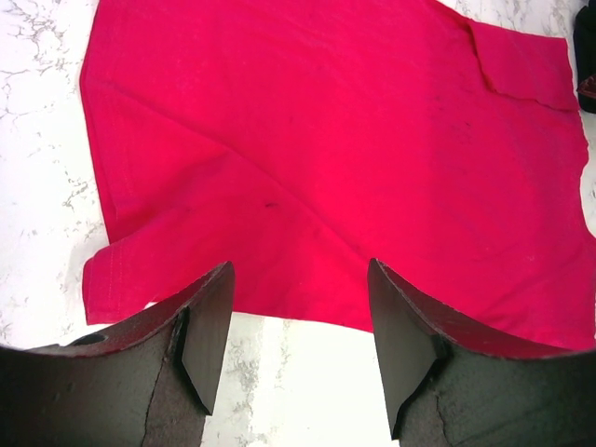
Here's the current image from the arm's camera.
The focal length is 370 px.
<question>Tell me the distance from the viewpoint to the spot at pixel x=11, y=342. (in cm) Number only.</question>
<answer>25.6</answer>
<question>Estimate depth: the spot at pixel x=548, y=175. (in cm) Number only.</question>
<answer>50.6</answer>
<question>The spot at pixel x=213, y=28 — depth? (in cm) Number only.</question>
<answer>34.8</answer>
<question>How far does the camera sit from the spot at pixel x=223, y=273? (in cm) Number only.</question>
<answer>13.2</answer>
<question>Estimate the distance between the camera and the spot at pixel x=500, y=16. (in cm) Number only.</question>
<answer>52.2</answer>
<question>Where along the depth axis is the spot at pixel x=557, y=193, counting from the camera? (in cm) Number only.</question>
<answer>50.9</answer>
<question>From the spot at pixel x=548, y=175, how far is the spot at pixel x=213, y=28? (in cm) Number only.</question>
<answer>47.3</answer>
<question>Please tell me the depth of the spot at pixel x=555, y=103 as seen from the camera. (in cm) Number only.</question>
<answer>53.5</answer>
